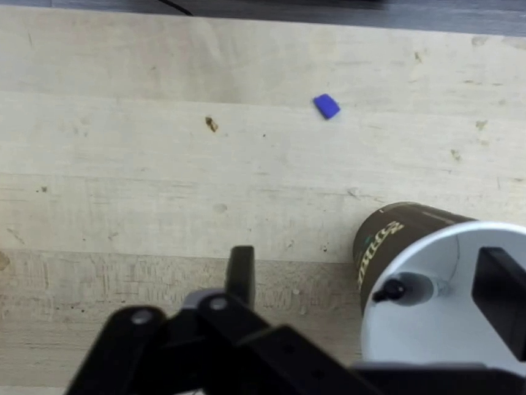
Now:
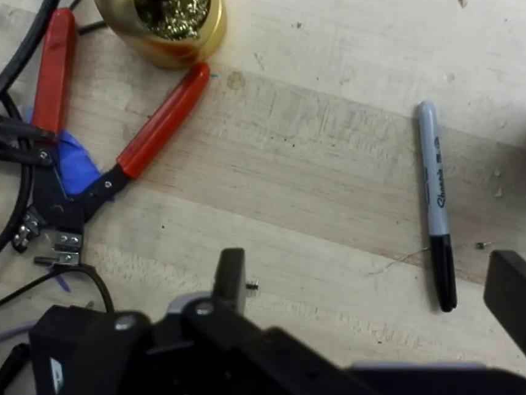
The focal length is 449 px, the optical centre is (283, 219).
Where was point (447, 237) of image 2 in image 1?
hidden
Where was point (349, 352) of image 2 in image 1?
out of view
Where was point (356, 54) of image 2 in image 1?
[117, 206]
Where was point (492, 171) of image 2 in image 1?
[291, 290]
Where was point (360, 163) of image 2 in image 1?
hidden
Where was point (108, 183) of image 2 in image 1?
out of view
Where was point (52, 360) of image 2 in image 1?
out of view
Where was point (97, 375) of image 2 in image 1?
on the gripper
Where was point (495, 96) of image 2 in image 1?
[274, 217]
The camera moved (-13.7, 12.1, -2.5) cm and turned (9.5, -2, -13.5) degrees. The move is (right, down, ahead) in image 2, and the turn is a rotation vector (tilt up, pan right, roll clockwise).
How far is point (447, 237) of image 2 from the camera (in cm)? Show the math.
In image 1: hidden, so can't triangulate
Depth by eye ≈ 28.7 cm
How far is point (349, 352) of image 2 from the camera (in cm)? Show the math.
In image 1: out of view, so can't triangulate
Depth by eye ≈ 30.4 cm
